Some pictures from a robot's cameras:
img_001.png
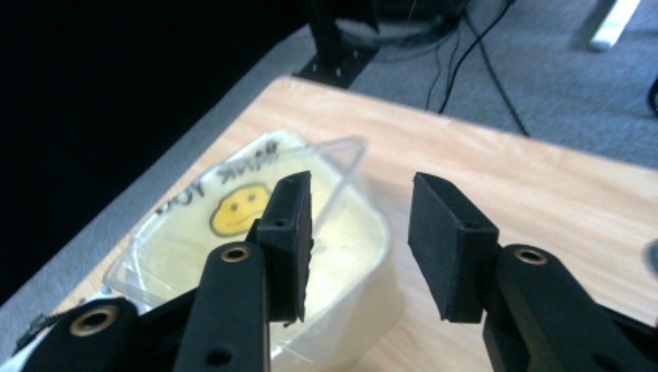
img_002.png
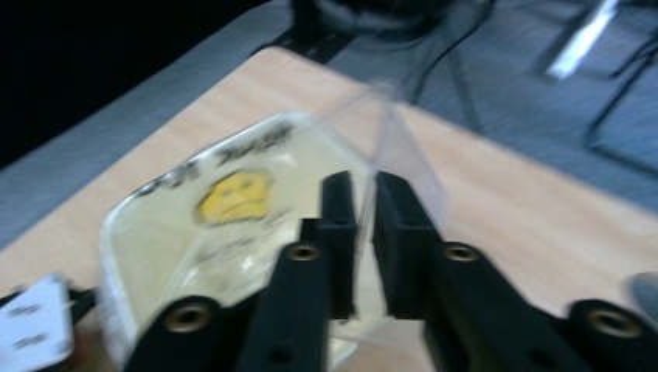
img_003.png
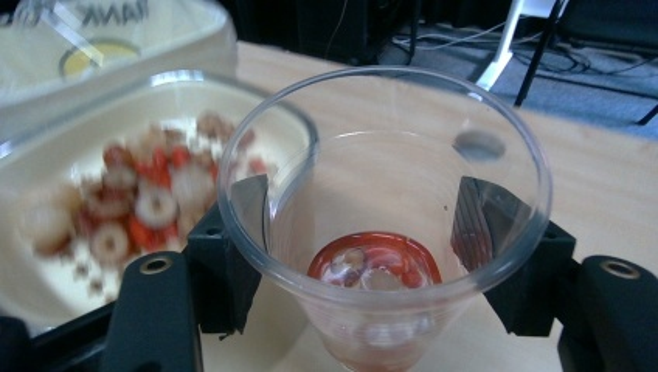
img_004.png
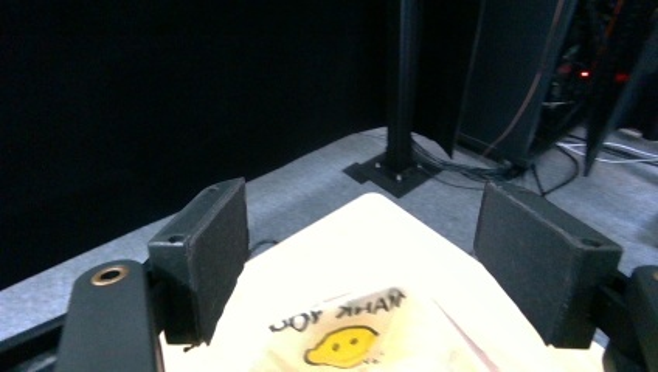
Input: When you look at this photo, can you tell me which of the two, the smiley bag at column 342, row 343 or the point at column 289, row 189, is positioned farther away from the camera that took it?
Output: the point at column 289, row 189
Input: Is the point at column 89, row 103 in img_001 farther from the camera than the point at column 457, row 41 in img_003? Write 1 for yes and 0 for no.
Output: 0
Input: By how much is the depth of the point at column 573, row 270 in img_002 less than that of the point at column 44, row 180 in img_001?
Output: 761mm
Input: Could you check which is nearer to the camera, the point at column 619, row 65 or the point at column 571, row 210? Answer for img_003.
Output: the point at column 571, row 210
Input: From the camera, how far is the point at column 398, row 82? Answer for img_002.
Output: 1333mm
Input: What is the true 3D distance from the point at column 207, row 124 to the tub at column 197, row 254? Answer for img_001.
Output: 1245mm
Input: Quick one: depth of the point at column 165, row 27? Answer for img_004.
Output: 971mm
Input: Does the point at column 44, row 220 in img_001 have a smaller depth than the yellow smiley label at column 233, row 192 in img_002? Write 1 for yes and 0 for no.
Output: 0
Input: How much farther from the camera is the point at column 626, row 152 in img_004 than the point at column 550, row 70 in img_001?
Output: 353mm
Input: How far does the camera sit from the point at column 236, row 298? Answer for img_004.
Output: 460mm
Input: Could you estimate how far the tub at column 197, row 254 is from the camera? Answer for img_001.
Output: 305mm
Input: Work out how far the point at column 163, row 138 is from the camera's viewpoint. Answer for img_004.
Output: 1138mm
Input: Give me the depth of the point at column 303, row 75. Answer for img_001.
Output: 1570mm
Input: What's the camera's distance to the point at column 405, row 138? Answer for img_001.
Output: 429mm
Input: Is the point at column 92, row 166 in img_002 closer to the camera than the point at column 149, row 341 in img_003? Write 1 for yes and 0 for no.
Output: 0
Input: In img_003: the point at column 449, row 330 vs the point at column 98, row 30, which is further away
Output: the point at column 98, row 30
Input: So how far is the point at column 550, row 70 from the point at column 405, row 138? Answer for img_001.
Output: 1078mm
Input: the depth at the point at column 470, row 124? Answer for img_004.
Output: 1449mm
